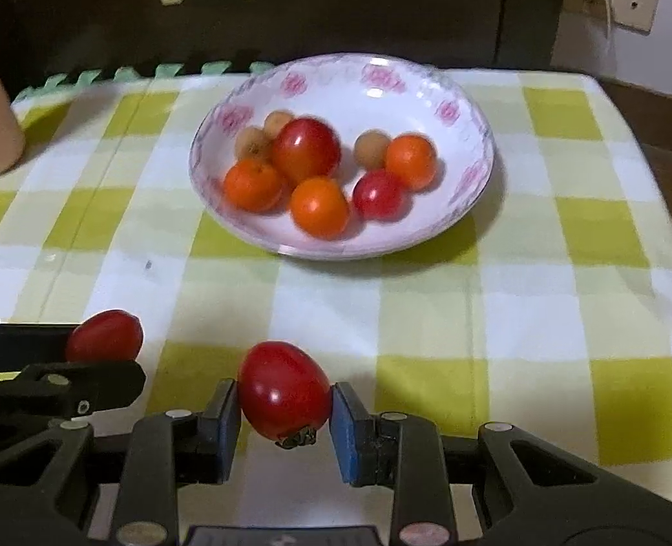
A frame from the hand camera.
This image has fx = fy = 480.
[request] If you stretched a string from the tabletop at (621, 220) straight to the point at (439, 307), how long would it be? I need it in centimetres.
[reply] Around 14.4 centimetres.
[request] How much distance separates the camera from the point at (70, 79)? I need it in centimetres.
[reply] Maybe 41.8 centimetres.
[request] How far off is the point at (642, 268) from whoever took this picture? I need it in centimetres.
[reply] The point at (642, 268) sits about 25.2 centimetres away.
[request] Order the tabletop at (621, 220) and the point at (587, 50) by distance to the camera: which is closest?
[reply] That would be the tabletop at (621, 220).
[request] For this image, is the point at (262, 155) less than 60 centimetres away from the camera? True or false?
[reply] True.
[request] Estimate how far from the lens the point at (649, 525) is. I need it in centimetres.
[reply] 5.3 centimetres from the camera.
